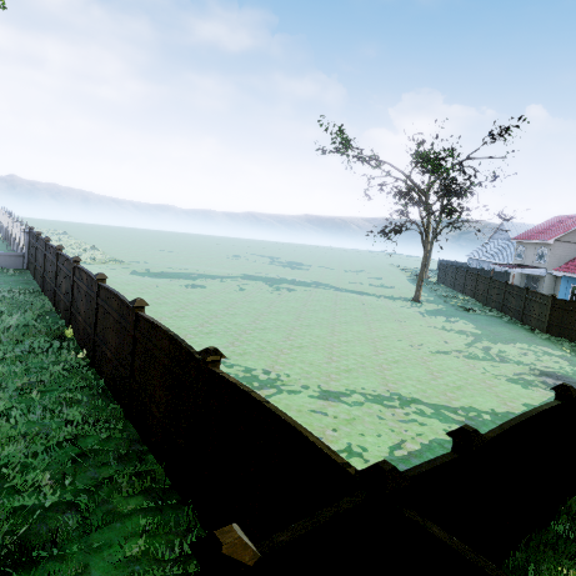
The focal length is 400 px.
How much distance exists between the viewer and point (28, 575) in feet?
16.6

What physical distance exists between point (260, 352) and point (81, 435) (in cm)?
680

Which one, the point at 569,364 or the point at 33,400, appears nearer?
the point at 33,400

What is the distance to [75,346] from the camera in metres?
12.6

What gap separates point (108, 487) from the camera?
21.9ft

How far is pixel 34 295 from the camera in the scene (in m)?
17.7

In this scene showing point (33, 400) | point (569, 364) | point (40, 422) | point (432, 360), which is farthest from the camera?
point (569, 364)

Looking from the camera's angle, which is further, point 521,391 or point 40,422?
point 521,391

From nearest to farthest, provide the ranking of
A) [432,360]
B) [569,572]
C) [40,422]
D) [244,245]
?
1. [569,572]
2. [40,422]
3. [432,360]
4. [244,245]

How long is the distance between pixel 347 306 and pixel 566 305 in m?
12.4

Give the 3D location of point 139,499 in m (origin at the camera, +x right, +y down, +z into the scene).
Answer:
(-2.28, 3.25, 6.50)

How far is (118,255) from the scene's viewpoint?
125 feet

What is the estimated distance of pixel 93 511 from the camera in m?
6.16

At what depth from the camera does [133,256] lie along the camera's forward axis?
127ft

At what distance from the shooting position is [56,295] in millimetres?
16174

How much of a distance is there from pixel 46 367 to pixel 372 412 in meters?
8.58

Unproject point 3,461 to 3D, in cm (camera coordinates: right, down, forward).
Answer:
(-468, 284, 700)

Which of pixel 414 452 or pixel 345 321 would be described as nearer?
pixel 414 452

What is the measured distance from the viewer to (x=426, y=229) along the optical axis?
30633mm

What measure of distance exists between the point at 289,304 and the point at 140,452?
16.1m

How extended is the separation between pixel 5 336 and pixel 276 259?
1739 inches

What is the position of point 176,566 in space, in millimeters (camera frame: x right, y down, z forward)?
(-1369, 3459, 5258)

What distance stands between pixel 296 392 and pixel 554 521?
615 cm
